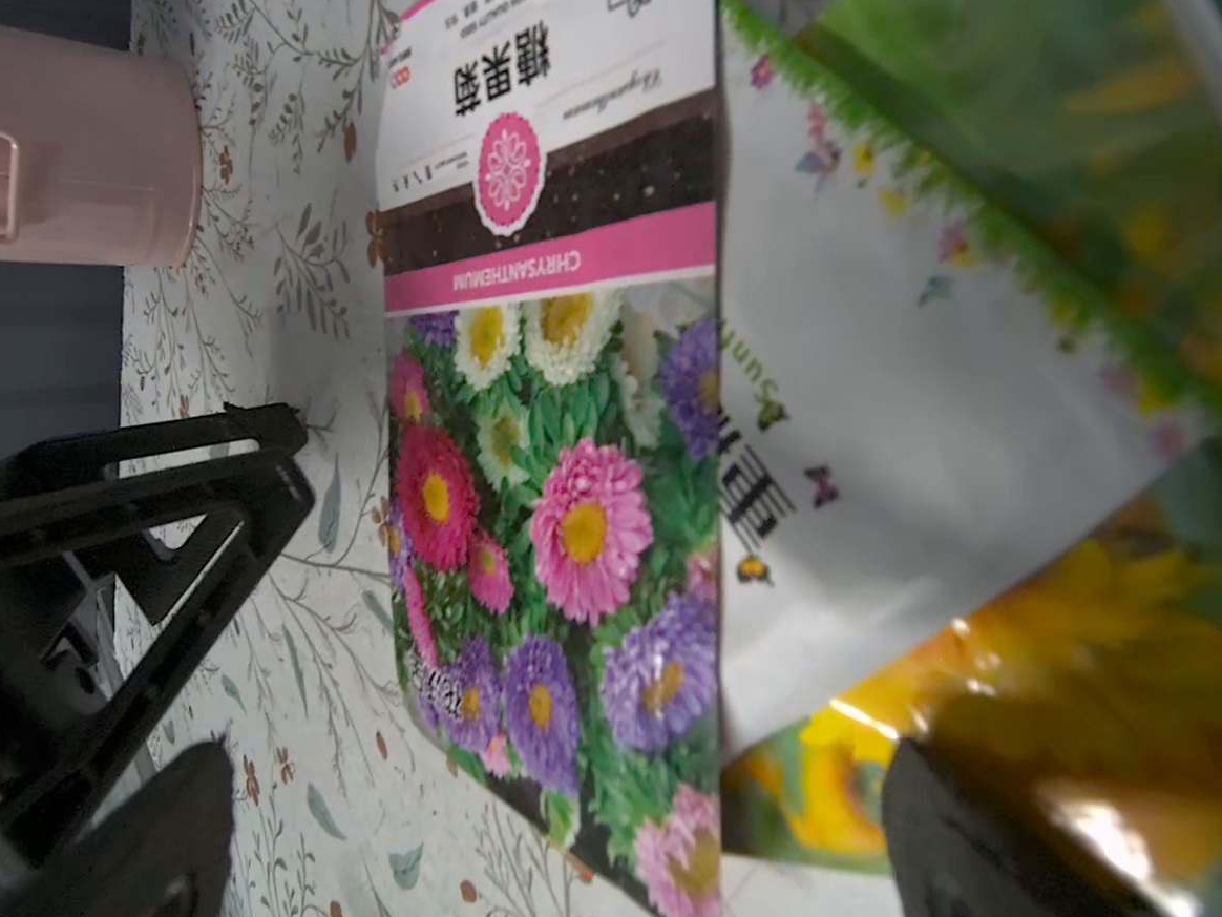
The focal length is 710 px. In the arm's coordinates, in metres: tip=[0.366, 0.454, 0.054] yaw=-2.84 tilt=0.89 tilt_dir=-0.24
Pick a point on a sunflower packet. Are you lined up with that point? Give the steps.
Sunflower packet: pixel (900, 417)
Spot straight below the gripper: (738, 688)
Error right in the picture ≈ 0.026 m
Error up in the picture ≈ 0.046 m
Picture right, in the arm's axes = (cos(yaw), sin(yaw)) = (cos(-2.84), sin(-2.84)) = (-0.955, -0.297)
Picture up, in the arm's axes = (-sin(yaw), cos(yaw)) = (0.297, -0.955)
Move = error right × picture right + error up × picture up = 0.026 × (-0.955, -0.297) + 0.046 × (0.297, -0.955) = (-0.011, -0.052) m
Target = tip + move = (0.366, 0.454) + (-0.011, -0.052) = (0.355, 0.402) m
Length of the move = √((-0.011)² + (-0.052)²) = 0.053 m
Lined up (within 0.02 m)? 0.053 ≥ 0.02, so no
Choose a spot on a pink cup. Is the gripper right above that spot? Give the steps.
Pink cup: pixel (27, 143)
Spot straight below the gripper: (738, 688)
Error right in the picture ≈ -0.262 m
Error up in the picture ≈ 0.122 m
Picture right, in the arm's axes = (cos(yaw), sin(yaw)) = (cos(-2.84), sin(-2.84)) = (-0.955, -0.297)
Picture up, in the arm's axes = (-sin(yaw), cos(yaw)) = (0.297, -0.955)
Move = error right × picture right + error up × picture up = -0.262 × (-0.955, -0.297) + 0.122 × (0.297, -0.955) = (0.286, -0.039) m
Target = tip + move = (0.366, 0.454) + (0.286, -0.039) = (0.652, 0.415) m
Length of the move = √(0.286² + (-0.039)²) = 0.289 m
Lined up (within 0.02 m)? 0.289 ≥ 0.02, so no
